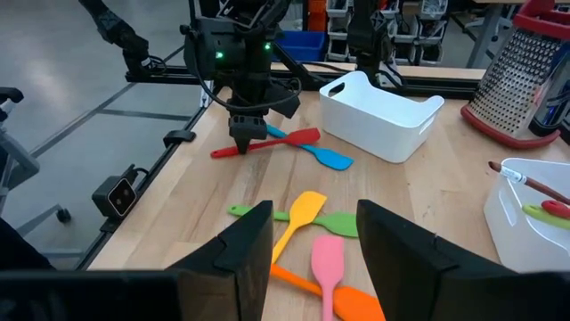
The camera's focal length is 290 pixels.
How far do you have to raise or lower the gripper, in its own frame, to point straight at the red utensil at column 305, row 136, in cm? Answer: Move the gripper 9.2 centimetres down.
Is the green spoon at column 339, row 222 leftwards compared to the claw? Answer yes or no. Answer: No.
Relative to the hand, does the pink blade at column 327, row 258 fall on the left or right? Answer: Looks like right.
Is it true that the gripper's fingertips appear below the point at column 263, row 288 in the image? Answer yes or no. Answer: No.
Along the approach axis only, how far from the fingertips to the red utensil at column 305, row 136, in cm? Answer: Still 43.7 centimetres.
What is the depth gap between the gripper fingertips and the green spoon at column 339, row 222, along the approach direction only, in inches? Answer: 10.2 inches in the pointing direction.
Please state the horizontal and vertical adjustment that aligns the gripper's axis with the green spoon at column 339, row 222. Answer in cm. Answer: Shift 6.4 centimetres right and 16.8 centimetres down.
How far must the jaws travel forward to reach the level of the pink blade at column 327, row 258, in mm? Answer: 194 millimetres in the pointing direction.
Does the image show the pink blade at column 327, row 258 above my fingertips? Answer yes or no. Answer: No.
